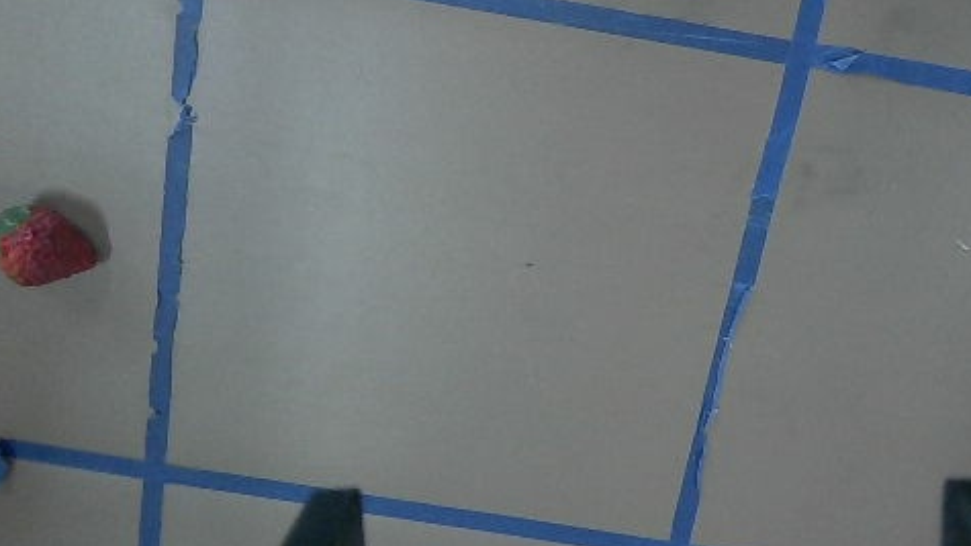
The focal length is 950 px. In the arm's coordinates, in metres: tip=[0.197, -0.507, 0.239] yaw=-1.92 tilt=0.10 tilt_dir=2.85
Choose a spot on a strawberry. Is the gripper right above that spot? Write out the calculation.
Strawberry: pixel (37, 248)
Where the gripper would land: (606, 190)
Error right in the picture ≈ -0.226 m
Error up in the picture ≈ -0.012 m
Picture right, in the arm's axes = (cos(yaw), sin(yaw)) = (cos(-1.92), sin(-1.92)) = (-0.342, -0.940)
Picture up, in the arm's axes = (-sin(yaw), cos(yaw)) = (0.940, -0.342)
Move = error right · picture right + error up · picture up = -0.226 · (-0.342, -0.940) + (-0.012) · (0.940, -0.342) = (0.066, 0.217) m
Target = tip + move = (0.197, -0.507) + (0.066, 0.217) = (0.263, -0.290) m
Length of the move = √(0.066² + 0.217²) = 0.227 m
Lined up (within 0.02 m)? 0.227 ≥ 0.02, so no
